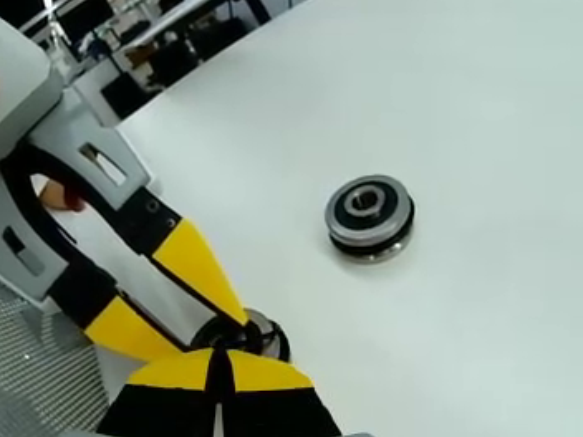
Let me know the depth of point <237, 360>.
Roughly 0.097m.

If I'm looking through this camera, how far away is point <9, 124>?
Point <9, 124> sits about 0.101m away.

Estimate the distance from the camera to point <393, 318>.
I'd say 0.138m.

Is point <395, 168> at less than 0.13m from the camera?
No.

